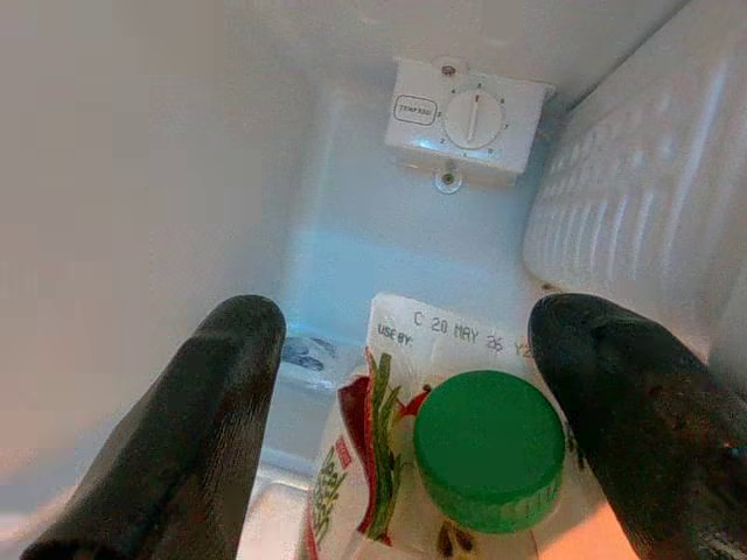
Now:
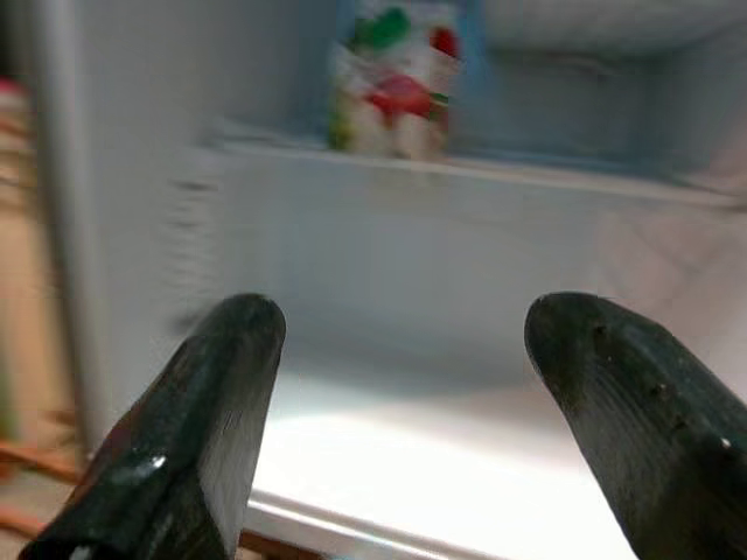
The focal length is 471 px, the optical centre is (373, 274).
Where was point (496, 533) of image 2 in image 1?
out of view
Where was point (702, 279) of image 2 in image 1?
out of view
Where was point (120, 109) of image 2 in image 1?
out of view
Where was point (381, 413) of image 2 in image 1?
out of view
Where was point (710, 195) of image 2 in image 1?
out of view
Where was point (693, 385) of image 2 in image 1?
on the gripper
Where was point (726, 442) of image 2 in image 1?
on the gripper
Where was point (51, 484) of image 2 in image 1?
out of view
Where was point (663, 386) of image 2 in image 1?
on the gripper
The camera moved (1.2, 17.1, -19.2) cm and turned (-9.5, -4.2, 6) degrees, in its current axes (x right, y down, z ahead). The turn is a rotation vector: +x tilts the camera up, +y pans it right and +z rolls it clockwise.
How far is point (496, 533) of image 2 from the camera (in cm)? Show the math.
In image 1: out of view, so can't triangulate
Depth by eye ≈ 26.3 cm
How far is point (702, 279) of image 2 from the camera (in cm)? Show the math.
In image 1: out of view, so can't triangulate
Depth by eye ≈ 29.4 cm
